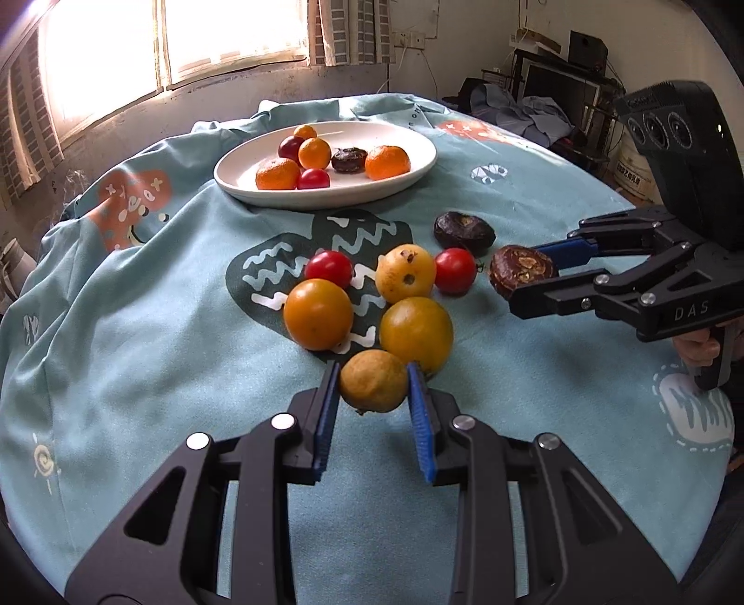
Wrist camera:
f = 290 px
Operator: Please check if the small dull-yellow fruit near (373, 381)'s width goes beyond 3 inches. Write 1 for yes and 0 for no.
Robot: 0
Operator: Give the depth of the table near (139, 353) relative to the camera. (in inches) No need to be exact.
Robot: 6 inches
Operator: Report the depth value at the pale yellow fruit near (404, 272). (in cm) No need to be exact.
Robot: 16 centimeters
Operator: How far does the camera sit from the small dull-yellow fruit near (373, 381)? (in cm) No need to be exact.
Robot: 11 centimeters
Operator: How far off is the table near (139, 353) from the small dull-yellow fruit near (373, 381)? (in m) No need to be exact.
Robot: 0.16 meters
